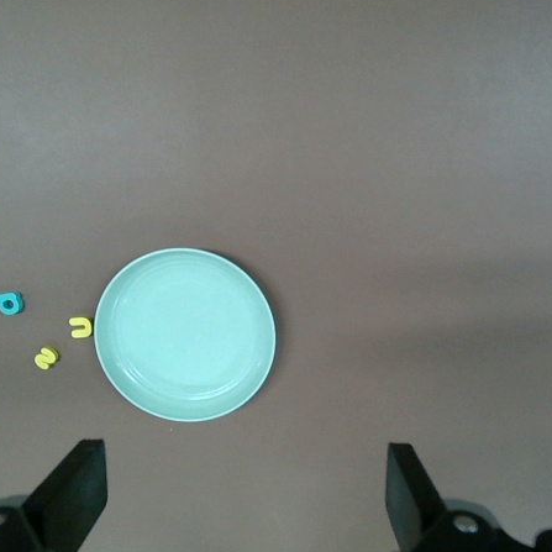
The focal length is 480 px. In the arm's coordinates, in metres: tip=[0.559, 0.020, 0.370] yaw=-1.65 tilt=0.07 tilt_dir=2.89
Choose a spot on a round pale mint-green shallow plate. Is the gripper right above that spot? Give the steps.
Round pale mint-green shallow plate: pixel (184, 321)
Going straight down, the gripper lands at: (272, 273)
Error right in the image ≈ -0.099 m
Error up in the image ≈ -0.054 m
Image right, in the arm's axes = (cos(yaw), sin(yaw)) = (cos(-1.65), sin(-1.65)) = (-0.079, -0.997)
Image up, in the arm's axes = (-sin(yaw), cos(yaw)) = (0.997, -0.079)
Move = error right * image right + error up * image up = -0.099 * (-0.079, -0.997) + (-0.054) * (0.997, -0.079) = (-0.046, 0.103) m
New position = tip + move = (0.559, 0.020) + (-0.046, 0.103) = (0.513, 0.123) m
Length of the move = sqrt((-0.046)^2 + 0.103^2) = 0.113 m
Lined up (within 0.02 m)? 0.113 >= 0.02, so no
